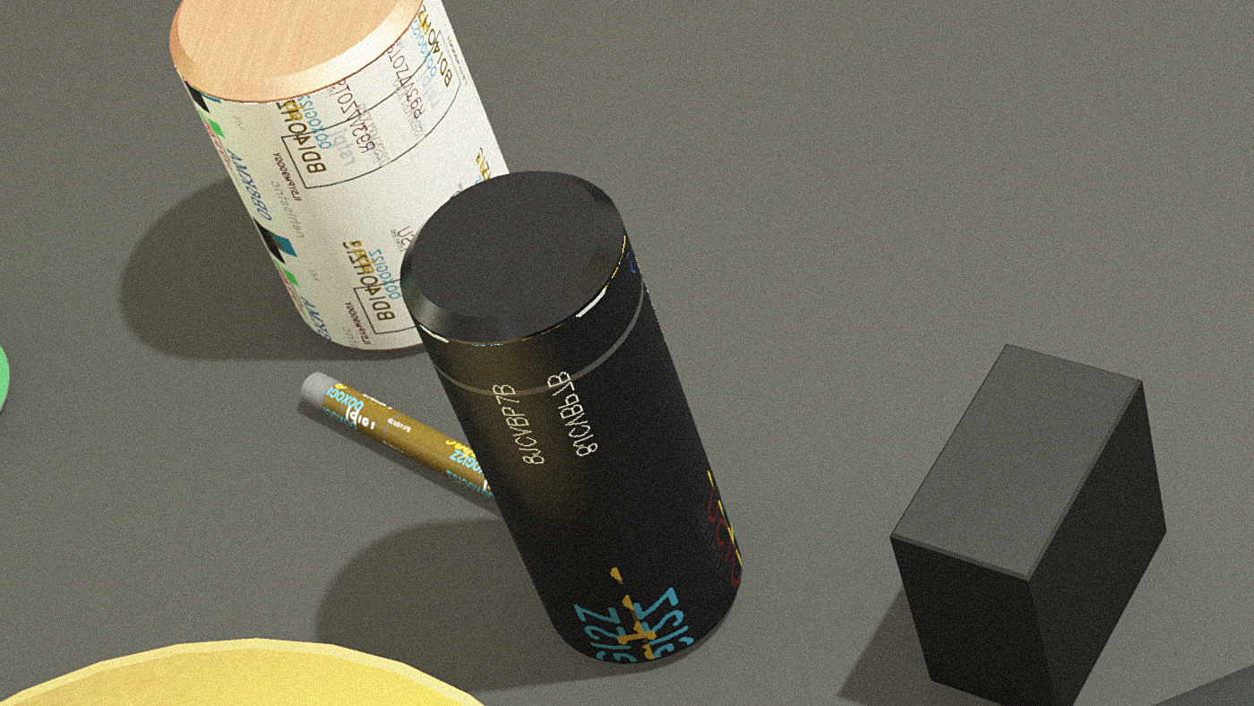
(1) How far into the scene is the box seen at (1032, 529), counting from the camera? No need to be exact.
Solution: Estimated at 60cm.
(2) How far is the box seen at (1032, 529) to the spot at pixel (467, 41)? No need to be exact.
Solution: approx 33cm
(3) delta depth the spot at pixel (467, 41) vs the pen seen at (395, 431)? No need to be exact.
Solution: I'd say 12cm.
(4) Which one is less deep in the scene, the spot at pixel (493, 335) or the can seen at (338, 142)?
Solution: Going with the spot at pixel (493, 335).
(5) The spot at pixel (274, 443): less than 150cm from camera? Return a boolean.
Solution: true
